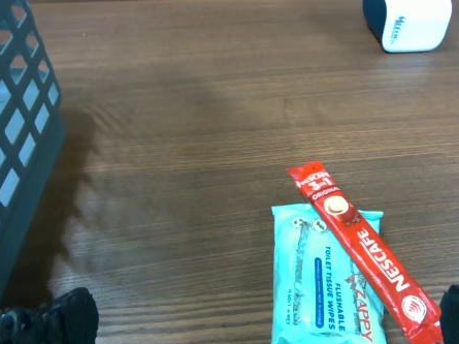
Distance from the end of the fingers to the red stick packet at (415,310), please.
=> 14.1 centimeters
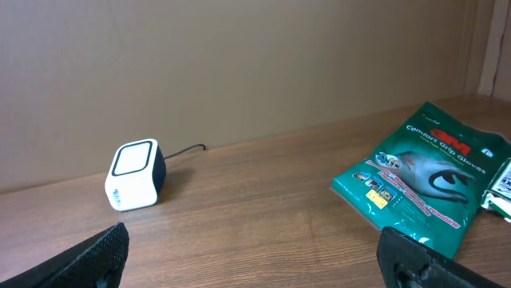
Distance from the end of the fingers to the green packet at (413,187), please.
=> 29.4 centimeters
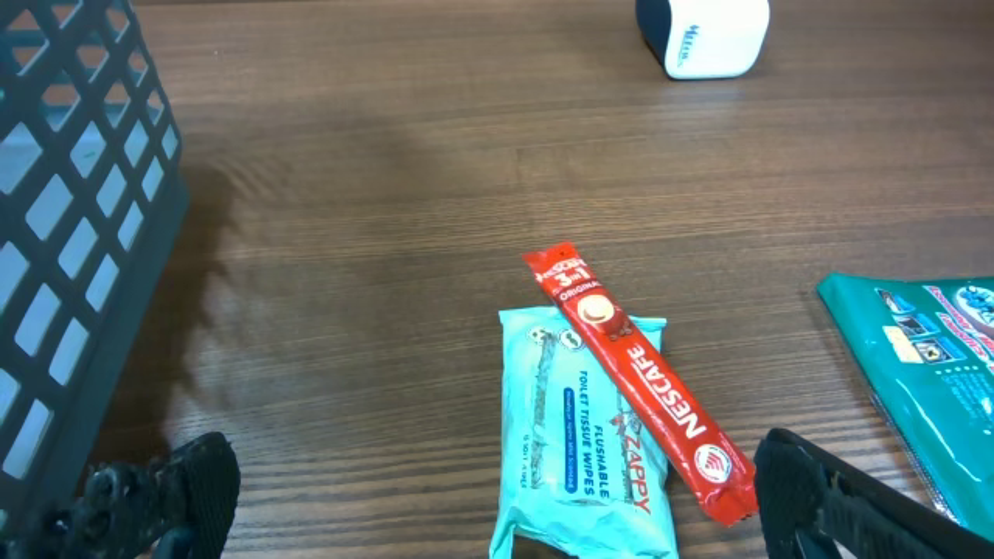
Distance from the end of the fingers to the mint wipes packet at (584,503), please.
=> 11.0 centimeters
